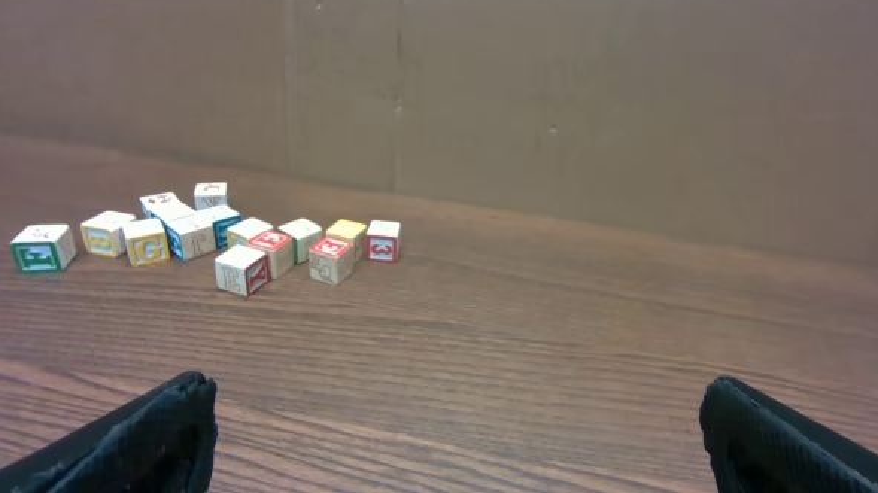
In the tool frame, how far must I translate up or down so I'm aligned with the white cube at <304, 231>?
down by 0.126 m
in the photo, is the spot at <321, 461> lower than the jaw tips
yes
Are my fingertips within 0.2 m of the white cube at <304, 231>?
no
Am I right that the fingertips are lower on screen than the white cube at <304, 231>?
yes
